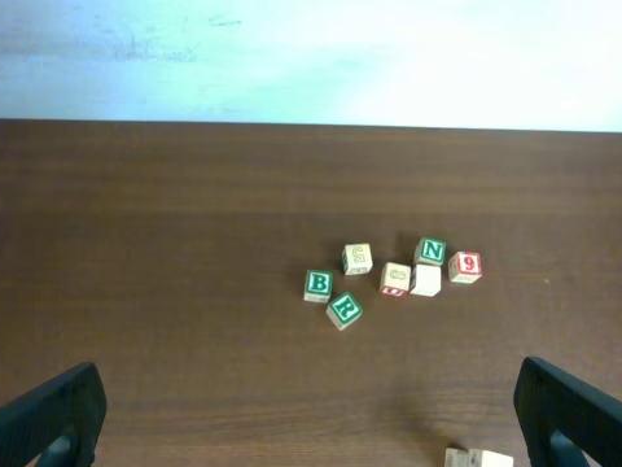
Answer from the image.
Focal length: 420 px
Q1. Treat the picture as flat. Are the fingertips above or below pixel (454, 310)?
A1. below

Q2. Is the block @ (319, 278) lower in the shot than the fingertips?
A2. no

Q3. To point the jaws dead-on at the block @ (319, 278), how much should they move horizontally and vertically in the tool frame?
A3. right by 6 mm and down by 194 mm

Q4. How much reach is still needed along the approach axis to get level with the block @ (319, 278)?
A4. around 356 mm

